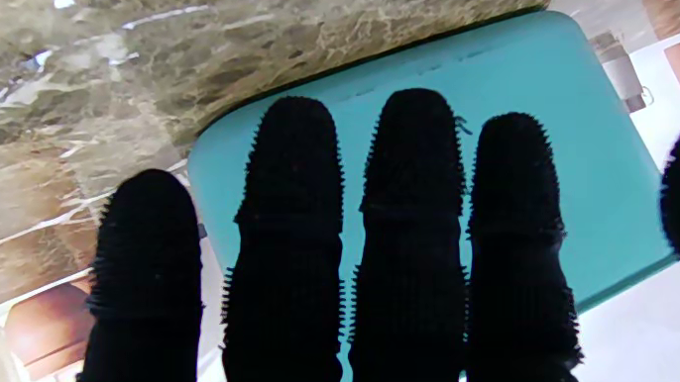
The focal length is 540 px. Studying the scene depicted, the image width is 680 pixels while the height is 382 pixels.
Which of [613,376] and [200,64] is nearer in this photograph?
[200,64]

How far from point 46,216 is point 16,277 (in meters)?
0.147

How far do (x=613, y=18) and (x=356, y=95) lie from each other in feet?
0.812

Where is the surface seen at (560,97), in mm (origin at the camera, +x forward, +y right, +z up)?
(279, 117, 50)

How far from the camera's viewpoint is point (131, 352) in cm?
10.0

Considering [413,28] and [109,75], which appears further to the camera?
[413,28]

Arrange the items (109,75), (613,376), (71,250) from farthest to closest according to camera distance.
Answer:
(613,376) > (71,250) > (109,75)

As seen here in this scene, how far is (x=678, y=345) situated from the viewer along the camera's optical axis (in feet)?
1.917

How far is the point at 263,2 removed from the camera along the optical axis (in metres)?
0.187

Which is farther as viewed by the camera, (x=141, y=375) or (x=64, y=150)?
(x=64, y=150)

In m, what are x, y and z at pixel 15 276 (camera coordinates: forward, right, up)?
(0.423, -0.237, -0.064)

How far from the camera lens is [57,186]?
27.6 cm

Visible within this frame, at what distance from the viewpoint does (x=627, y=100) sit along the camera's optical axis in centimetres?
65.2

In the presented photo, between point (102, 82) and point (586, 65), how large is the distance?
0.237 meters

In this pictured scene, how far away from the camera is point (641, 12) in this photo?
0.399 m

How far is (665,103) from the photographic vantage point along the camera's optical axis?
0.654 m

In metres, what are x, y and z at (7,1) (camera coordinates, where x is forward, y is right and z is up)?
(0.142, -0.079, 0.045)

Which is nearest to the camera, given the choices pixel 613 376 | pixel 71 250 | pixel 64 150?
pixel 64 150

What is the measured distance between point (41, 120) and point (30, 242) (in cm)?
17.9

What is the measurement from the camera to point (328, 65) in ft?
0.856

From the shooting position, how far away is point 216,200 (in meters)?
0.260

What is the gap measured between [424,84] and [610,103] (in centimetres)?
11.1

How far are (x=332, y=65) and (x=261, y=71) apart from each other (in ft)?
0.126
